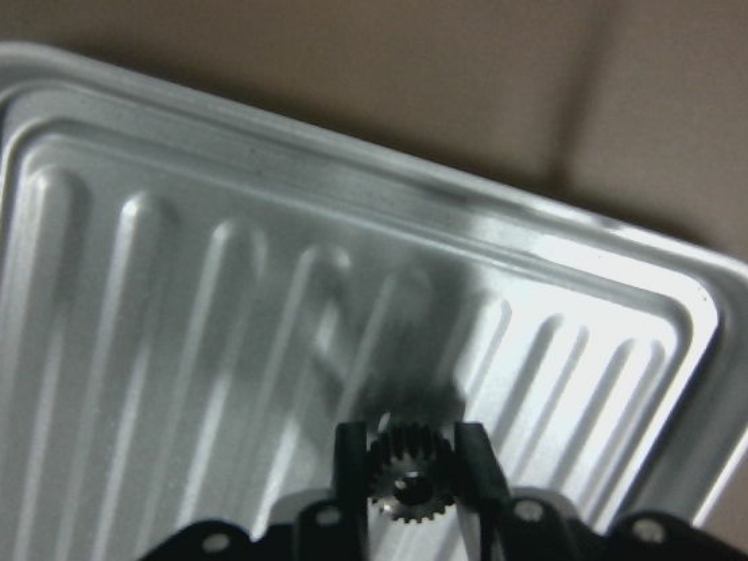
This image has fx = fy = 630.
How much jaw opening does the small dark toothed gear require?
Measured across, the small dark toothed gear comes to 0.017 metres.

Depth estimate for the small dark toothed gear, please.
The camera is separated from the small dark toothed gear by 0.135 metres.

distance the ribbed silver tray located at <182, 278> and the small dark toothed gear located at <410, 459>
The direct distance between the ribbed silver tray located at <182, 278> and the small dark toothed gear located at <410, 459> works out to 0.064 metres.

